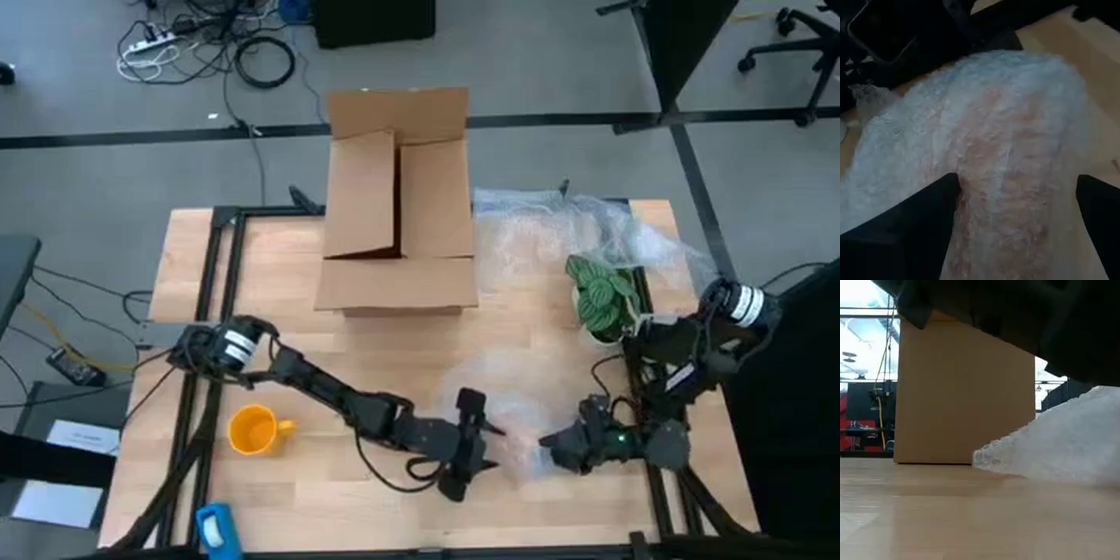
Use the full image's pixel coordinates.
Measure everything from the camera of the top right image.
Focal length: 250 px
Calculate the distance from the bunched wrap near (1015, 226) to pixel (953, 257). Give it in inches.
1.1
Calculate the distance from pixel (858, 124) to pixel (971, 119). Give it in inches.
10.3
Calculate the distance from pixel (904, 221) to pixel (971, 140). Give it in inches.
2.4
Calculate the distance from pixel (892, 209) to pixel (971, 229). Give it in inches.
1.7
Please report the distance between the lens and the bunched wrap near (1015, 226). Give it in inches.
4.1
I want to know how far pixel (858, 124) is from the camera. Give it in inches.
13.3
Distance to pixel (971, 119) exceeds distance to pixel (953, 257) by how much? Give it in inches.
0.8
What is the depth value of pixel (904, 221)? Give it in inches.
2.6
